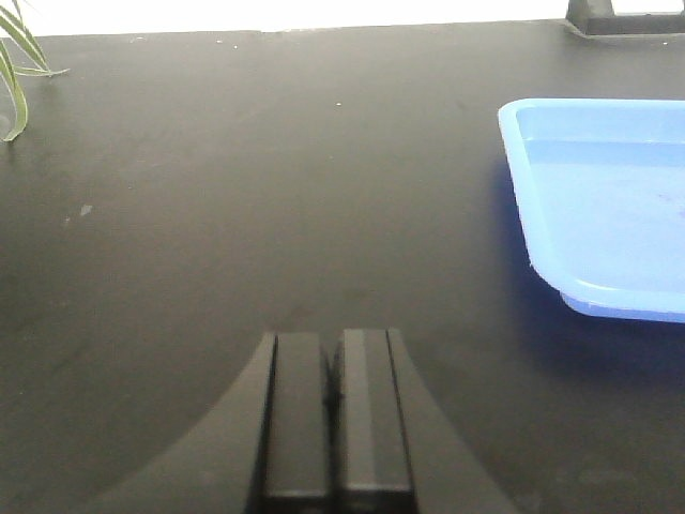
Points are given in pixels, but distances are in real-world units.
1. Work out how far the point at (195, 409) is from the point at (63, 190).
Approximately 0.267 metres.
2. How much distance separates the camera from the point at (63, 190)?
Approximately 0.440 metres.
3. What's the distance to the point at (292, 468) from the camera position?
Approximately 0.079 metres.
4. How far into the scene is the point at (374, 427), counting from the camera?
Approximately 0.084 metres.
